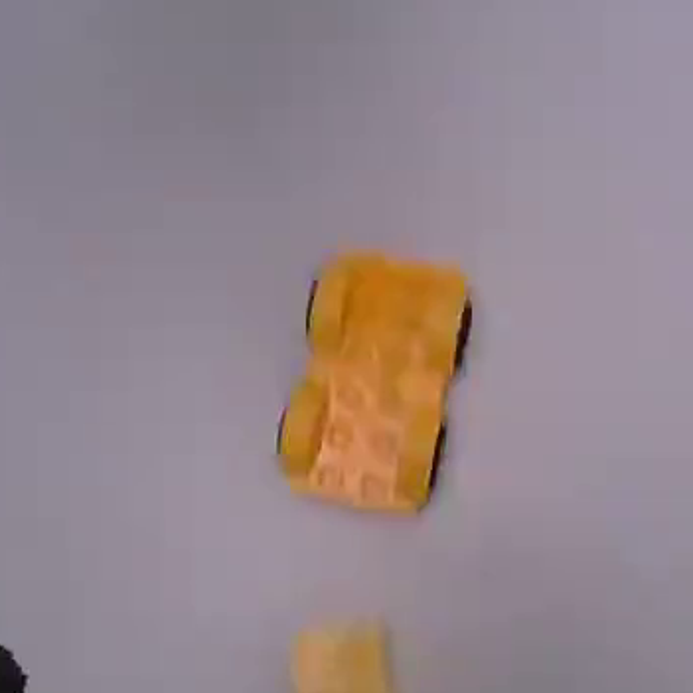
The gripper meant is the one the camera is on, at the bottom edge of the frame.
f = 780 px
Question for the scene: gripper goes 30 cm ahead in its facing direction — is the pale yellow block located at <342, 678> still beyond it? no
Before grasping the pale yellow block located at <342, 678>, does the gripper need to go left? yes
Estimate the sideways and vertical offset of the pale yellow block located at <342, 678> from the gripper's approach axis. 1.7 cm to the left / 13.1 cm down
